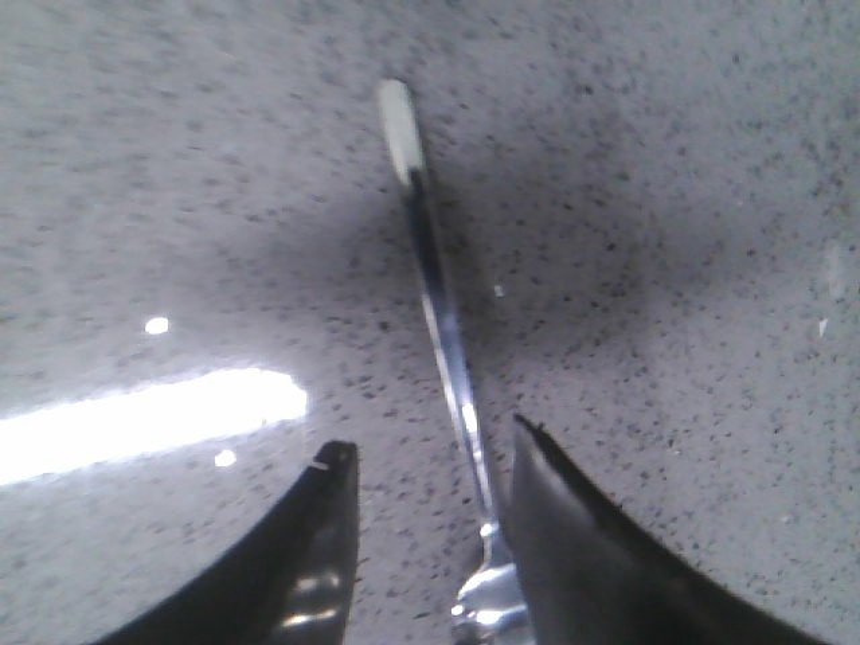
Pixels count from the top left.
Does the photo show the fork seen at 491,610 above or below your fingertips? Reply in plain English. The fork seen at 491,610 appears below the fingertips in the photo.
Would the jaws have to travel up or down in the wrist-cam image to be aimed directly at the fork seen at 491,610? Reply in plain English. Camera frame says down.
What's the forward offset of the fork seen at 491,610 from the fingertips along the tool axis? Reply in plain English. Approx. 0.064 meters.
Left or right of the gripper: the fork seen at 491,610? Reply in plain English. The answer is right.
